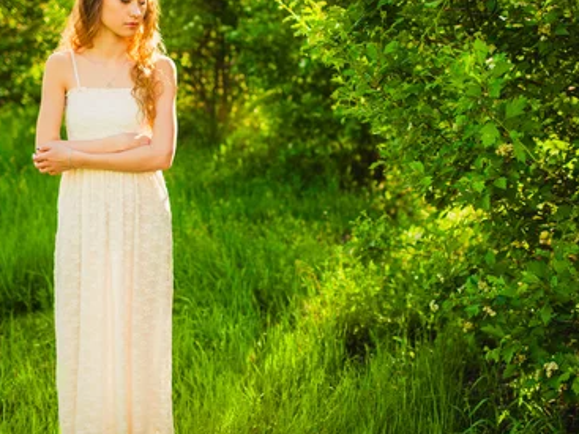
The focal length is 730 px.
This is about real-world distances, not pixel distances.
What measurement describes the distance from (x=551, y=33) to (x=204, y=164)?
18.3 feet

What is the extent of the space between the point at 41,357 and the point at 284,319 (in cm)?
140

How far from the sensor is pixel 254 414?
338 centimetres

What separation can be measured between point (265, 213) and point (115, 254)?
3424mm

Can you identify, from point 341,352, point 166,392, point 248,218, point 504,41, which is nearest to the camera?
point 504,41

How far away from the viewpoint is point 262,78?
742 centimetres

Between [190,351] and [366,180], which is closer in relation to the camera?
[190,351]

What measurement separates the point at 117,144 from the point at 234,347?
159cm

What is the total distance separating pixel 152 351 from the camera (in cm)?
300

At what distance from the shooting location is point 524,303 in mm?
2349

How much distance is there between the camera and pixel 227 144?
27.0 ft

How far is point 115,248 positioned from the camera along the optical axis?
2912 mm

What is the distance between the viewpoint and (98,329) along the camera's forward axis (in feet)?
9.54

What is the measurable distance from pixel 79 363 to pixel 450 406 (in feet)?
5.52

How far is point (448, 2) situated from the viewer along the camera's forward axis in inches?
105

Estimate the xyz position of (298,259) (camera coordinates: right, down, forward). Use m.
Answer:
(0.07, 0.30, 5.09)

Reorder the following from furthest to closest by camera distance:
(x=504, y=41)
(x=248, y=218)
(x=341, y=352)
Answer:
(x=248, y=218) > (x=341, y=352) > (x=504, y=41)

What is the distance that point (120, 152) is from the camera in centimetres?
286

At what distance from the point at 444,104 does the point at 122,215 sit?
4.33ft

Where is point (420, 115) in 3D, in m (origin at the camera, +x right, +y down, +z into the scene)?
(0.47, -0.37, 2.67)

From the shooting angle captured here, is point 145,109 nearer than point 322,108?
Yes

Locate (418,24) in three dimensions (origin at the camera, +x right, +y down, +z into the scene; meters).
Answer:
(0.49, -0.74, 2.82)

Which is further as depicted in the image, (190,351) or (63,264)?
(190,351)
